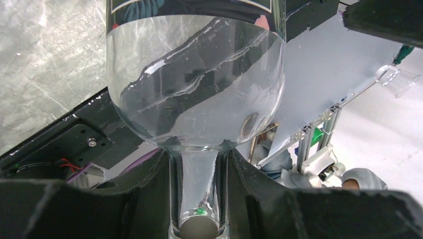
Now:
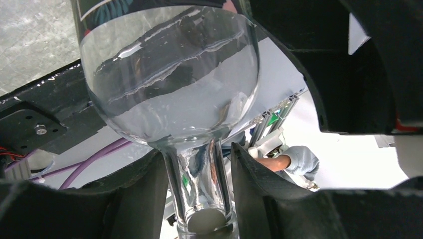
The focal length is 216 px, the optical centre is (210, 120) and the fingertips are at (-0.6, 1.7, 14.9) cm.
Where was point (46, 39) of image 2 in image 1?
[93, 64]
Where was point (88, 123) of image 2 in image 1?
[129, 139]
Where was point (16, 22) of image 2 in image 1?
[72, 53]
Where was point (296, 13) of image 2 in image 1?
out of view
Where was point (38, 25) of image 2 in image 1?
[87, 54]
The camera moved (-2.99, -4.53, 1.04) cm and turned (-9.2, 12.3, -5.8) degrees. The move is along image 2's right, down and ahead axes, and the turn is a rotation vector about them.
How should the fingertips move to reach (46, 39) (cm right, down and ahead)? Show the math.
Same point in image 1: (93, 64)
Lens distortion: small
Corrected for the turn = (93, 64) rotated by (9.2, -12.3, 5.8) degrees = (23, -5)
Disparity in y = -5 - 39 = -44 px
Pixels from centre = -5 - 120 = -125 px
Depth = (focal length * move down - pixels from centre * move ahead) / disparity = (216 * (-4.53) - (-125) * 1.04) / (-44) = (-978.48 - (-130)) / (-44) = -848.48 / (-44) = 19.3 cm
Right of the camera ~ -14.9 cm
Down from the camera ~ -7.4 cm
From the fingertips = (right, down, depth) - fingertips = (-14.9, -7.4, 19.3) - (-0.6, 1.7, 14.9) = (-14.3, -9.1, 4.4) cm
Between the fingers? no
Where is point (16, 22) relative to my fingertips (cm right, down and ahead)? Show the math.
Same point in image 1: (72, 53)
Lens distortion: small
Corrected for the turn = (72, 53) rotated by (9.2, -12.3, 5.8) degrees = (-9, -26)
Disparity in y = -26 - 22 = -48 px
Pixels from centre = -26 - 120 = -146 px
Depth = (focal length * move down - pixels from centre * move ahead) / disparity = (216 * (-4.53) - (-146) * 1.04) / (-48) = (-978.48 - (-151.84)) / (-48) = -826.64 / (-48) = 17.2 cm
Right of the camera ~ -15.7 cm
Down from the camera ~ -8.0 cm
From the fingertips = (right, down, depth) - fingertips = (-15.7, -8.0, 17.2) - (-0.6, 1.7, 14.9) = (-15.1, -9.7, 2.3) cm
Between the fingers? no
